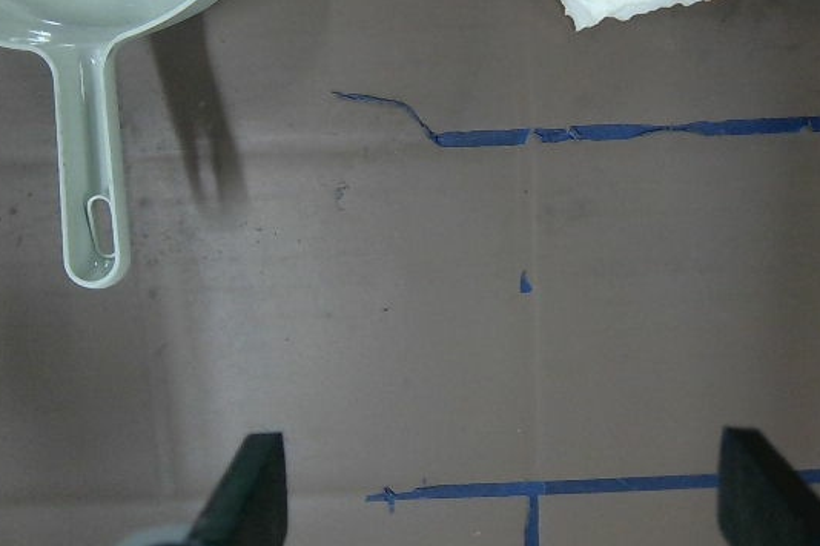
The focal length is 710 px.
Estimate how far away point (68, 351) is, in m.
0.470
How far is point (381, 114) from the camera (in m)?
0.447
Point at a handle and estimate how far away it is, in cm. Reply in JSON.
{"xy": [86, 112], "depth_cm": 37.9}
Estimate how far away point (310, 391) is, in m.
0.474
